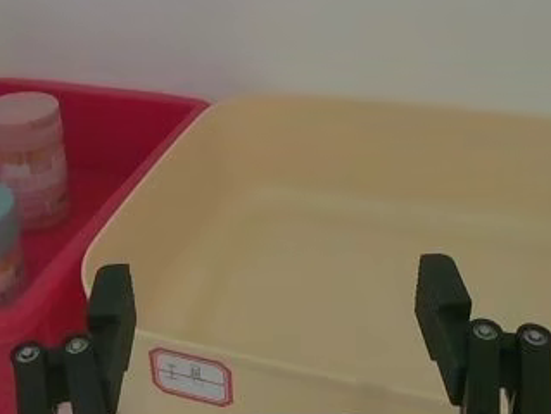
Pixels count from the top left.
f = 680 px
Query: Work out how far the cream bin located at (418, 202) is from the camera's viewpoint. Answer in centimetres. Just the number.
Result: 46.0
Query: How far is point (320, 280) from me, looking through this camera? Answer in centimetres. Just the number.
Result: 40.7
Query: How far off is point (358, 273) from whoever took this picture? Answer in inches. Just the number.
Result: 16.2
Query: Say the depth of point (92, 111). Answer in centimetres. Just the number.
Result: 47.7
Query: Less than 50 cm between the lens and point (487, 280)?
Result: yes
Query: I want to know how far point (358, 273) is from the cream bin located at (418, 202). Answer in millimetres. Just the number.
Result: 79
